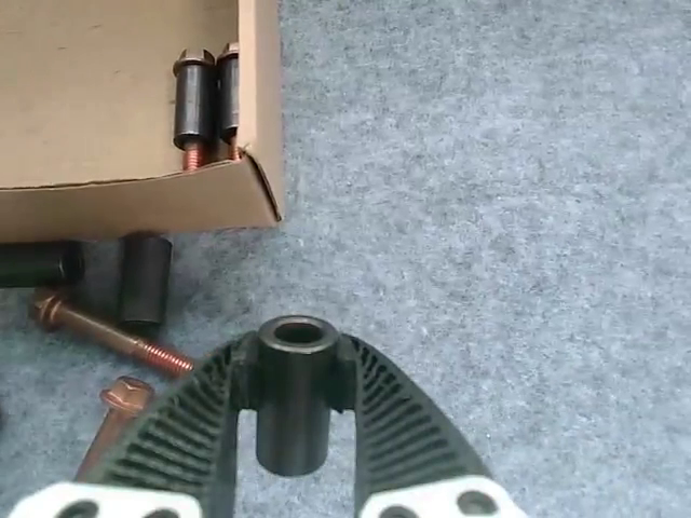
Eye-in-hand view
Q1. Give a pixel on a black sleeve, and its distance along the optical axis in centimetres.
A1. (290, 426), 11.7 cm

